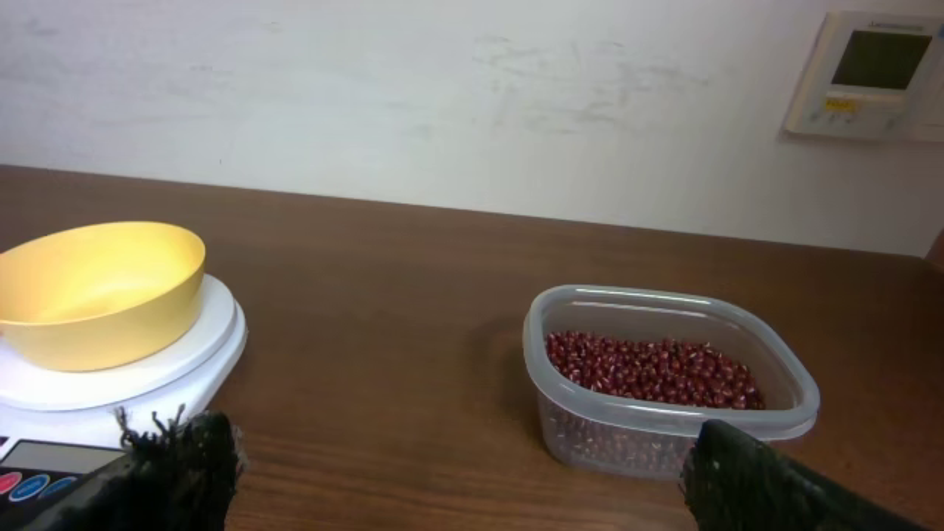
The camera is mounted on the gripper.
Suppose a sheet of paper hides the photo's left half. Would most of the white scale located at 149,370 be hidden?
yes
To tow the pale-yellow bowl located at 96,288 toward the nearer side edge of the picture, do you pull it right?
no
